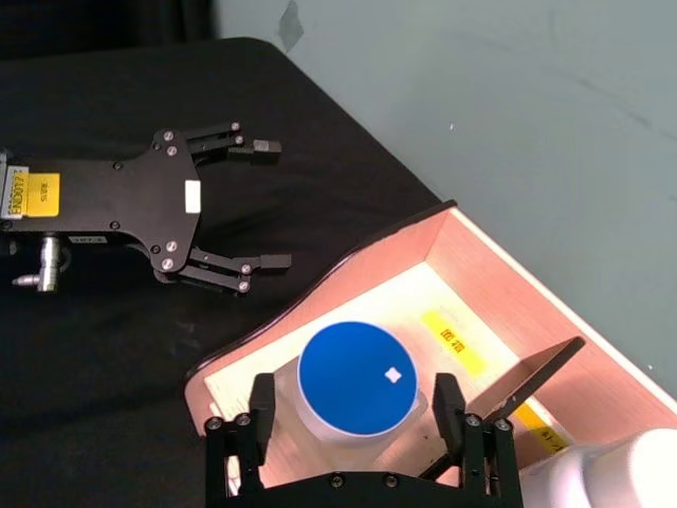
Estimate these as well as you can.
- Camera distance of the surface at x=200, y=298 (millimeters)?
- about 354 mm
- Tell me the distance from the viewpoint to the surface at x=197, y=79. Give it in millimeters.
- about 580 mm
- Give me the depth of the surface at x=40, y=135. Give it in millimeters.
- about 457 mm
